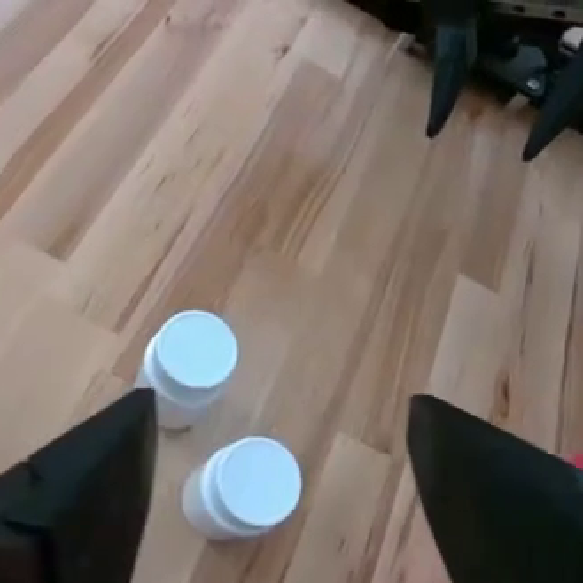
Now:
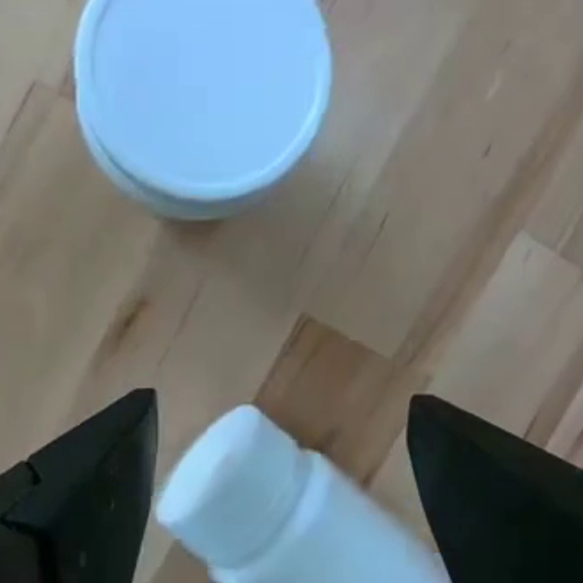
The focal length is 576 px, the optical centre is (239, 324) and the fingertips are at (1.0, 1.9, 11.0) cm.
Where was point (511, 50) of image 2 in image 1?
[331, 357]
